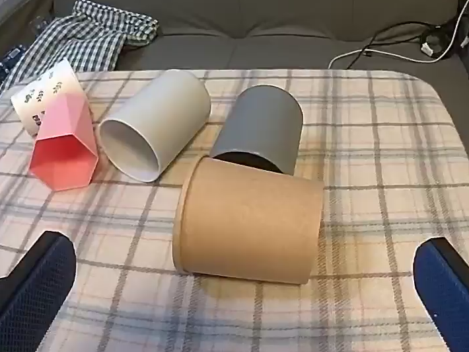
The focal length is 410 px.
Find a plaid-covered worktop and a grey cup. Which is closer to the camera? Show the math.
Plaid-covered worktop: at (313, 337), depth ≈ 23.8 cm
Grey cup: at (260, 128), depth ≈ 31.8 cm
Compare the depths: 23.8 < 31.8
Closer: plaid-covered worktop
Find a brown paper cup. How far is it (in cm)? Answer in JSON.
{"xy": [250, 221], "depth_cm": 23.8}
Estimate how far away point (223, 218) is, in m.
0.238
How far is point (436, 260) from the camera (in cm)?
9.2
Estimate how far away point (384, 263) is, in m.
0.281
